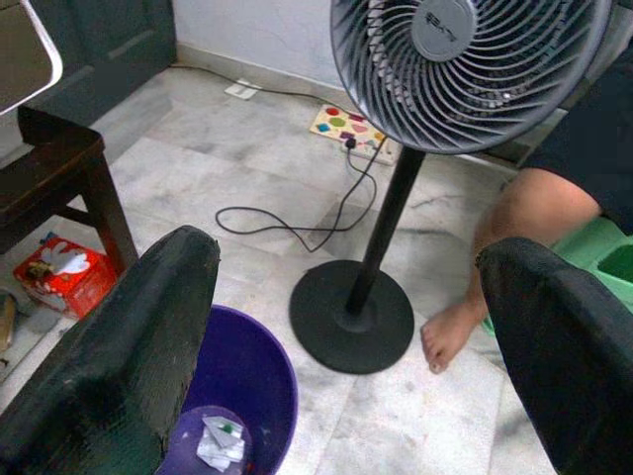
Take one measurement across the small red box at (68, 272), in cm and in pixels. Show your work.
Real size ≈ 14.0 cm
Edges: (41, 301), (91, 250)
Size in the image = √((91 - 41)² + (301 - 250)²) = 71 px
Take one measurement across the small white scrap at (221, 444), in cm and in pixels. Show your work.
Real size ≈ 8.1 cm
Edges: (199, 440), (244, 449)
Size in the image = √((244 - 199)² + (449 - 440)²) = 46 px
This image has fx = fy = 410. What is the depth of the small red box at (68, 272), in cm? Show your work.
Distance from the camera = focal length × real size / size in the image = 410 × 14.0 / 71 = 80.8 cm
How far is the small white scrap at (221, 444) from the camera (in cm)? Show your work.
Distance from the camera = focal length × real size / size in the image = 410 × 8.1 / 46 = 72.2 cm
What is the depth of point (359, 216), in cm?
115.9
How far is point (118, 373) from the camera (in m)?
0.057
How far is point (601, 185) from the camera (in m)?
0.543
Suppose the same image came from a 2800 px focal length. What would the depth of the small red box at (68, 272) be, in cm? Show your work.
Distance from the camera = focal length × real size / size in the image = 2800 × 14.0 / 71 = 552.1 cm
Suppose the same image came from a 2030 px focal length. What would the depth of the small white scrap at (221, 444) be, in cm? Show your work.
Distance from the camera = focal length × real size / size in the image = 2030 × 8.1 / 46 = 357.5 cm
